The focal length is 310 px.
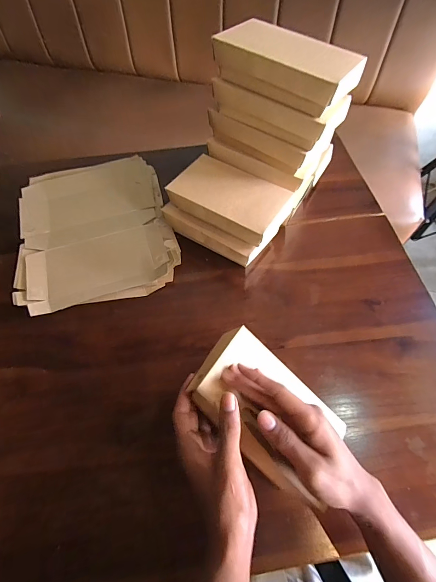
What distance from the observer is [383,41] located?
43.27 inches

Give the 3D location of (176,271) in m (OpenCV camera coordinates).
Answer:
(-0.075, -0.035, 0.568)

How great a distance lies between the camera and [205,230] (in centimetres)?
52.8

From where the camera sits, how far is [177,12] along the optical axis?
117.7 centimetres

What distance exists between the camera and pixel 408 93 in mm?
1262

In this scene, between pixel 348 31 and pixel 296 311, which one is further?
pixel 348 31

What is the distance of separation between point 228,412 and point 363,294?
1.172ft

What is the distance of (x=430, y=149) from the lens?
154.0 cm

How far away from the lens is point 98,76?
139.9cm

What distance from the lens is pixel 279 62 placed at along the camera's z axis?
15.97 inches

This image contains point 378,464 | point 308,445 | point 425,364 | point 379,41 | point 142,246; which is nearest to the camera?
point 308,445

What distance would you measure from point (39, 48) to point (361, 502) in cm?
189.2

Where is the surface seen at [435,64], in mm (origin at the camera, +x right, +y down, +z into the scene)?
(819, -854, 1187)

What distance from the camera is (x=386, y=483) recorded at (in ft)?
1.34

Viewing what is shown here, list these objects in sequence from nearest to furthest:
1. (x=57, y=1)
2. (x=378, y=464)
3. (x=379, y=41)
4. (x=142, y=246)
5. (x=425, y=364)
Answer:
(x=378, y=464), (x=425, y=364), (x=142, y=246), (x=379, y=41), (x=57, y=1)

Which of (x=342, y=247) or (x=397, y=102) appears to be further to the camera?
(x=397, y=102)

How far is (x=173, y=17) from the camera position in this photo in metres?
1.19

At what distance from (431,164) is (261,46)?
4.175ft

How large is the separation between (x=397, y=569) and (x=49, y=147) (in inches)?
56.26

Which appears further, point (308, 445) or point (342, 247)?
point (342, 247)

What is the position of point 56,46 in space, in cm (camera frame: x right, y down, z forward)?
(-69.5, -105.4, 135.6)

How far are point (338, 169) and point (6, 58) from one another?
1.63 meters

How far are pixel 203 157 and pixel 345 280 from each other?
33.5 centimetres
